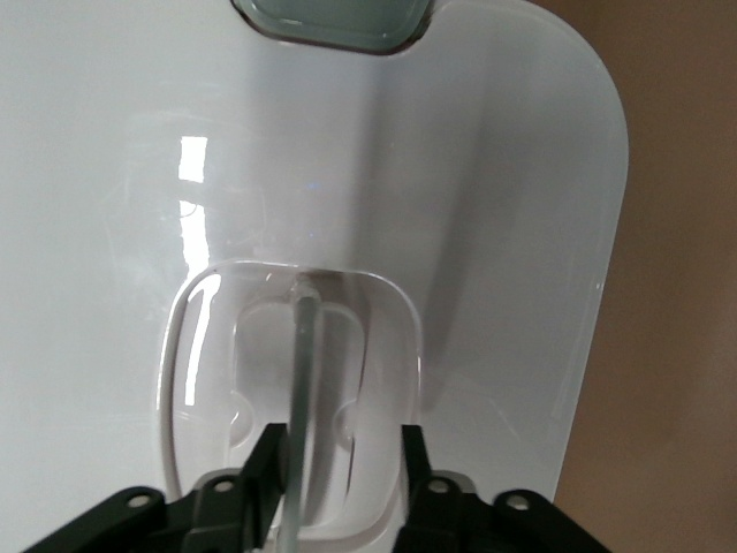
* **the surface at (446, 406) camera depth:** 18.6 cm
* **the surface at (665, 229) camera depth:** 30.3 cm
* **the surface at (120, 355) camera depth:** 16.6 cm
* **the surface at (341, 381) camera depth:** 17.1 cm
